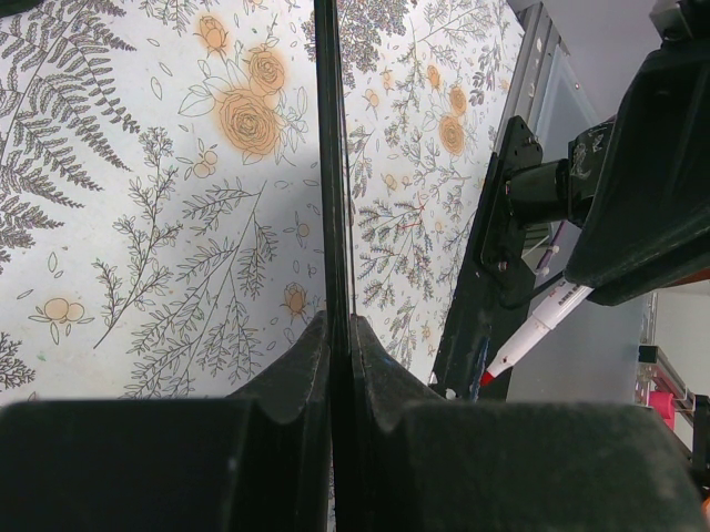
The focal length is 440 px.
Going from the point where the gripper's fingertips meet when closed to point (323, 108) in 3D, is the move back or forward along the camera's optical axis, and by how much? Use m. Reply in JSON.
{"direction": "back", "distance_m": 0.039}

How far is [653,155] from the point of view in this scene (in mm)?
149

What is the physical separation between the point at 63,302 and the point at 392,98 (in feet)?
0.939

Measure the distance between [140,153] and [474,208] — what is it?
312 millimetres

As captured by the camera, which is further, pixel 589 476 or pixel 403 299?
pixel 403 299

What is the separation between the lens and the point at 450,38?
1.411 ft

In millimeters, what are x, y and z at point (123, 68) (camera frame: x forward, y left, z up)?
(228, 118, 107)

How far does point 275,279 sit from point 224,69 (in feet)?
0.440

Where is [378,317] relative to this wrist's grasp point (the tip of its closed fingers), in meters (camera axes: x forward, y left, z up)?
(0.186, -0.026, -0.018)

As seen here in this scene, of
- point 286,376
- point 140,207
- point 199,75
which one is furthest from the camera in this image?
point 199,75

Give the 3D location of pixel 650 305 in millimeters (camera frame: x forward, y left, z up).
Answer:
(796, -564, -65)

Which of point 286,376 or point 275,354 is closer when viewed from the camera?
point 286,376

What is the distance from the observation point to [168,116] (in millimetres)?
242

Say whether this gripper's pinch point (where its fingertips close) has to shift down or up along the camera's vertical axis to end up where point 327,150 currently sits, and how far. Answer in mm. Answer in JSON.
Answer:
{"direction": "up", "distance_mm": 48}

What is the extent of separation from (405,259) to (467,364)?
12.6cm

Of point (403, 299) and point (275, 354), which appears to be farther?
point (403, 299)

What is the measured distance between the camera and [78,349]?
0.206 meters

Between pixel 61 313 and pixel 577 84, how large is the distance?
701mm

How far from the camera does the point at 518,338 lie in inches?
6.72

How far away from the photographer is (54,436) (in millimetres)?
32

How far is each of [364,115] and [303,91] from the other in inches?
2.28

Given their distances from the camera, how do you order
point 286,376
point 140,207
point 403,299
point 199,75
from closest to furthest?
point 286,376
point 140,207
point 199,75
point 403,299

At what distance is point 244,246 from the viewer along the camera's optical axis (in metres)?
0.267

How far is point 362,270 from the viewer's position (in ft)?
1.079

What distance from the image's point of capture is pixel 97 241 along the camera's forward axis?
0.704 ft

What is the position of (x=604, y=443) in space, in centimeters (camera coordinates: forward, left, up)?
(3.2, -1.9, -1.3)

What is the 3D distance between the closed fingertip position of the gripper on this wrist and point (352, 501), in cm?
6.6
